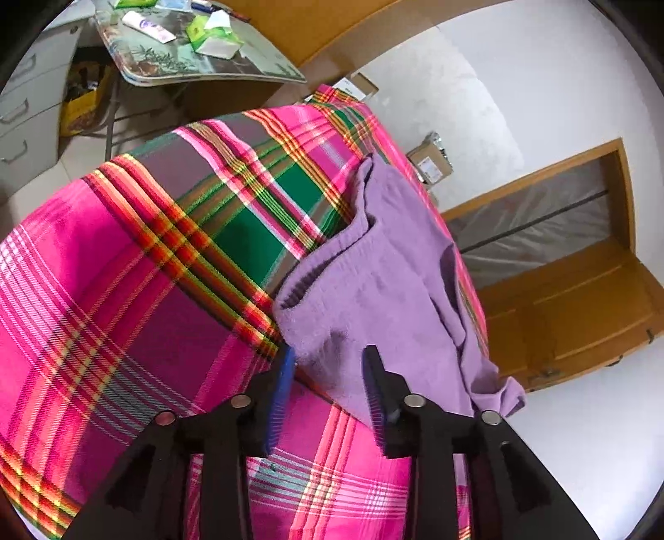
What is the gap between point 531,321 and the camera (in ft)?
4.055

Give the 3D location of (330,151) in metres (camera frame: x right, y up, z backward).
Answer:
(-0.001, 0.146, -0.254)

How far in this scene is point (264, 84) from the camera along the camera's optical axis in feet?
2.329

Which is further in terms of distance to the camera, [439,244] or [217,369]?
[439,244]

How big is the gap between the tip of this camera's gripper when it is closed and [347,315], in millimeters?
49

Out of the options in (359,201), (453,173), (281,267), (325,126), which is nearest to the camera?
(281,267)

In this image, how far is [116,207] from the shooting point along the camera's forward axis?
3.24 inches

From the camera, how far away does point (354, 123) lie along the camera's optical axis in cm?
33.2

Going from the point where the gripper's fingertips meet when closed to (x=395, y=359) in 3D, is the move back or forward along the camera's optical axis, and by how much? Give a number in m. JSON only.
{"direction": "forward", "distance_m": 0.074}

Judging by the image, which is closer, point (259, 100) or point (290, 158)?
point (290, 158)

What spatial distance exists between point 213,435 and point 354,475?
12.5 centimetres

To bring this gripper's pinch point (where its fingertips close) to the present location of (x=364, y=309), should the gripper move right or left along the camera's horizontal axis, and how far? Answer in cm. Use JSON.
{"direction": "right", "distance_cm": 2.6}

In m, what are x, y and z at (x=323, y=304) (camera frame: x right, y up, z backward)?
(-0.005, -0.012, -0.160)

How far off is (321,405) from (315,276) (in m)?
0.081

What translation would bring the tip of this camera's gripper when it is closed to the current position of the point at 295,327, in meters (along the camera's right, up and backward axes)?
(-0.020, 0.011, -0.011)

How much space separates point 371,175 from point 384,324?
6.88 inches

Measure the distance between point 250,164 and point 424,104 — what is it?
1.329 m

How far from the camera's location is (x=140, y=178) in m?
0.094

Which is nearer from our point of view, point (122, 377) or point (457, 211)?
point (122, 377)

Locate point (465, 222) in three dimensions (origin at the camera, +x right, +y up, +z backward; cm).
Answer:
(95.8, 44.5, -160.2)

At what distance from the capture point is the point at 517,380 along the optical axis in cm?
101.4

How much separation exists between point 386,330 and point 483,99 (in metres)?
1.397

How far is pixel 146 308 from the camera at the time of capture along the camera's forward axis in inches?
3.41

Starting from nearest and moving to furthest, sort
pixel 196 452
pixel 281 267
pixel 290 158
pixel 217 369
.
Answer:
1. pixel 196 452
2. pixel 217 369
3. pixel 281 267
4. pixel 290 158

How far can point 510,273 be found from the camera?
1684 mm

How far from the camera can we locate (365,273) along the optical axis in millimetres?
206

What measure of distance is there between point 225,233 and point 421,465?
134 mm
